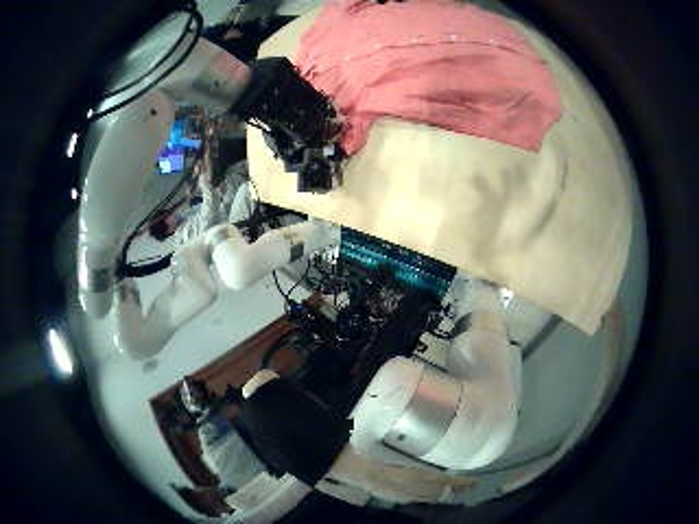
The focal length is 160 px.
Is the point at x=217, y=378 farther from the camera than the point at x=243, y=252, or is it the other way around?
The point at x=217, y=378
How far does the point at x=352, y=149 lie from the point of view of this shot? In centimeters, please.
Approximately 29.4 centimeters
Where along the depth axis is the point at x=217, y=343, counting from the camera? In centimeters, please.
Approximately 126.6 centimeters
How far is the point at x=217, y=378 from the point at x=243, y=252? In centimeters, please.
Approximately 151.6 centimeters
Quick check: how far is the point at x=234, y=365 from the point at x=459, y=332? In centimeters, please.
Approximately 169.3 centimeters
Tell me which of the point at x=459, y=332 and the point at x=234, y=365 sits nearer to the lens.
The point at x=459, y=332
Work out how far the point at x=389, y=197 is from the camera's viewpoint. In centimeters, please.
Approximately 30.9 centimeters
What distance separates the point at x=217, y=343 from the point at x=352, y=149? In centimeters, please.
Approximately 194.7 centimeters
